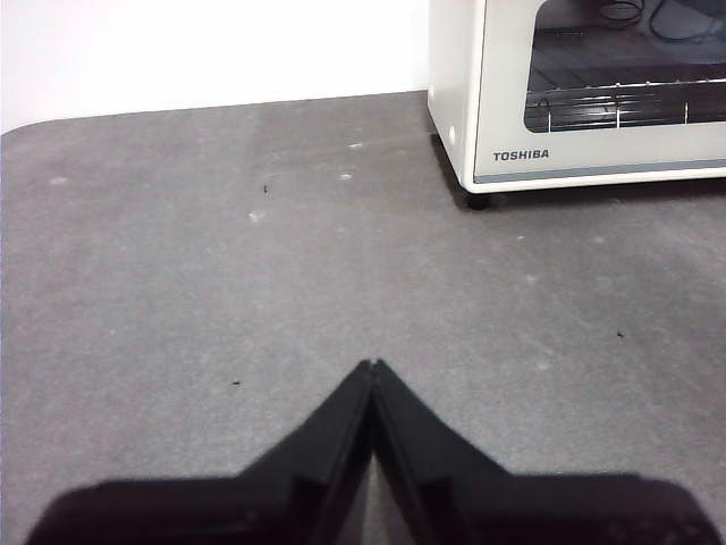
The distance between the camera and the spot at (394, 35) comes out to 65.9 cm.
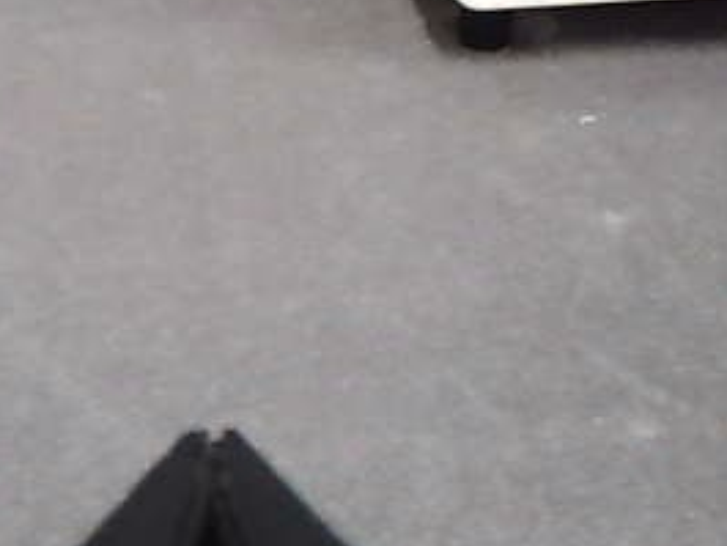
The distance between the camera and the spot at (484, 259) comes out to 33.8 cm.
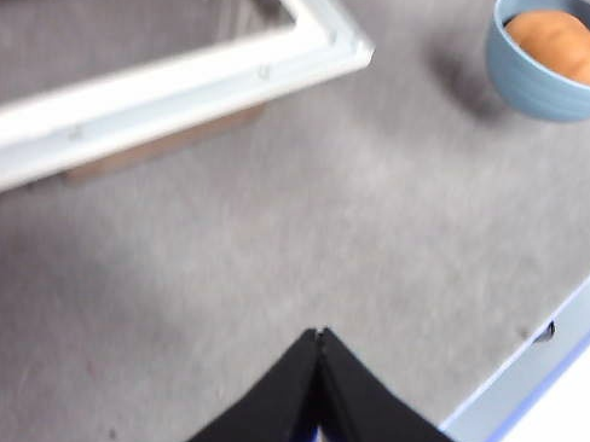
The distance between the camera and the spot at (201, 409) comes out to 30.1 cm.
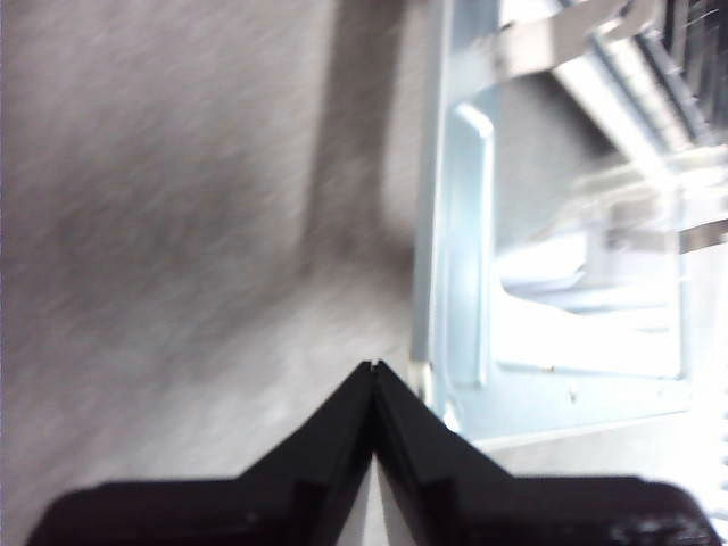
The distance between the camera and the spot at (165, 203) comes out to 13.7 cm.
